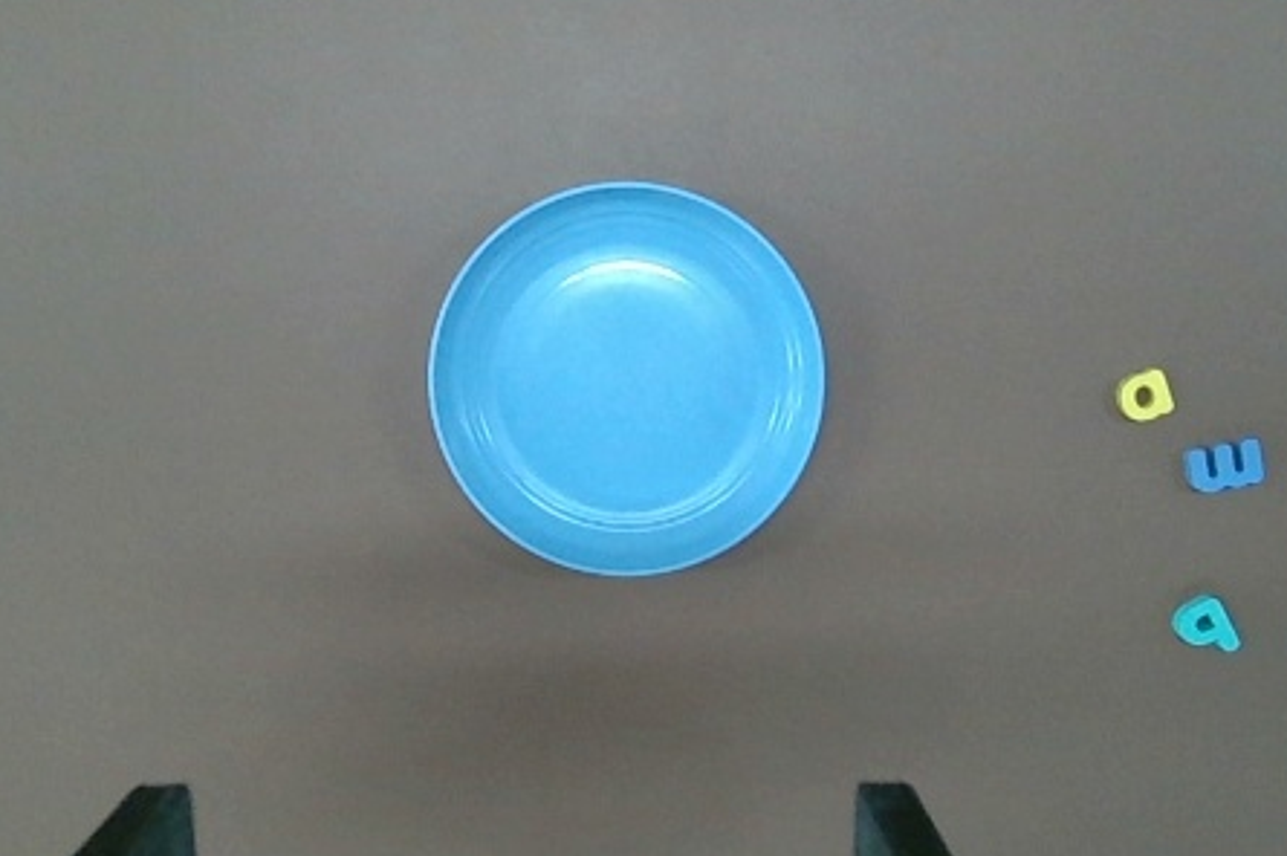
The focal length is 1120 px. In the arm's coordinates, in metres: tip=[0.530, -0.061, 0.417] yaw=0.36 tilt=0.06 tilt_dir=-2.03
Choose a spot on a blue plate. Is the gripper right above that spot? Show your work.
Blue plate: pixel (626, 351)
Where the gripper would land: (613, 403)
Gap right in the image ≈ 0.007 m
Gap up in the image ≈ 0.026 m
Image right, in the arm's axes = (cos(yaw), sin(yaw)) = (cos(0.36), sin(0.36)) = (0.936, 0.352)
Image up, in the arm's axes = (-sin(yaw), cos(yaw)) = (-0.352, 0.936)
Move = gap right × image right + gap up × image up = 0.007 × (0.936, 0.352) + 0.026 × (-0.352, 0.936) = (-0.003, 0.027) m
Goal = tip + move = (0.530, -0.061) + (-0.003, 0.027) = (0.527, -0.034) m
Length of the move = √((-0.003)² + 0.027²) = 0.027 m
Lined up (within 0.02 m)? 0.027 ≥ 0.02, so no
